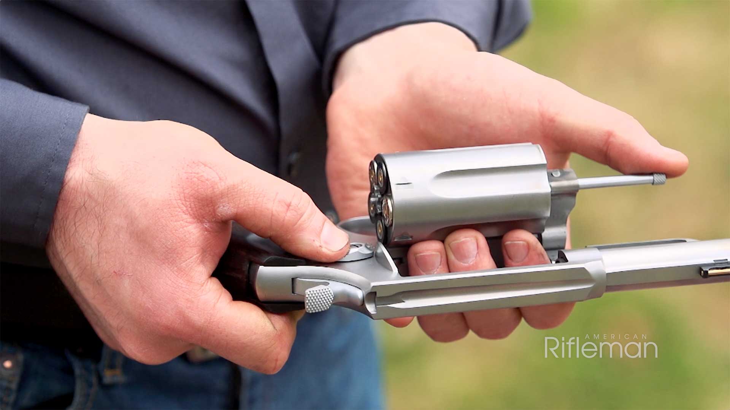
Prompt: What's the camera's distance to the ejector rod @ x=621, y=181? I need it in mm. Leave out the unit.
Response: 442

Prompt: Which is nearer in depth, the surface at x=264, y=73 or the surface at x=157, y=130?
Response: surface at x=157, y=130

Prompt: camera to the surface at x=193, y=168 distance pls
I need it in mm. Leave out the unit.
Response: 399

